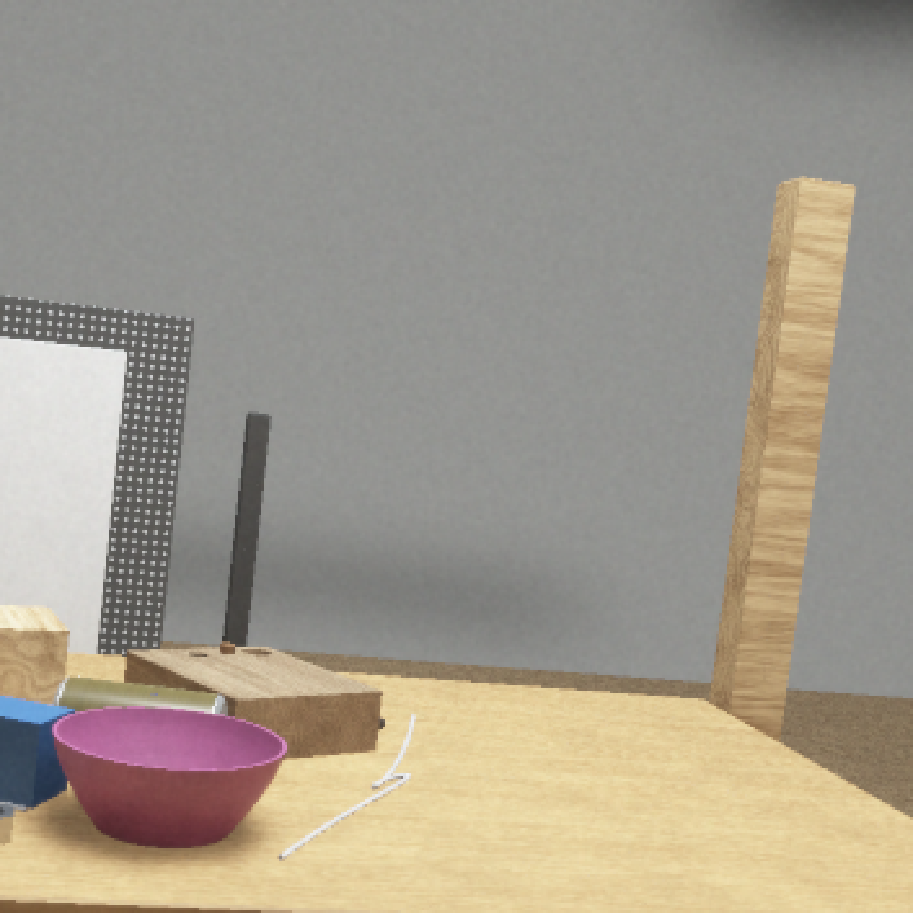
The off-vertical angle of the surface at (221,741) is 23°.
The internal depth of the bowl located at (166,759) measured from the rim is 53 millimetres.
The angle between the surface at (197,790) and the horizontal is 69°.
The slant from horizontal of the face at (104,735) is 67°.
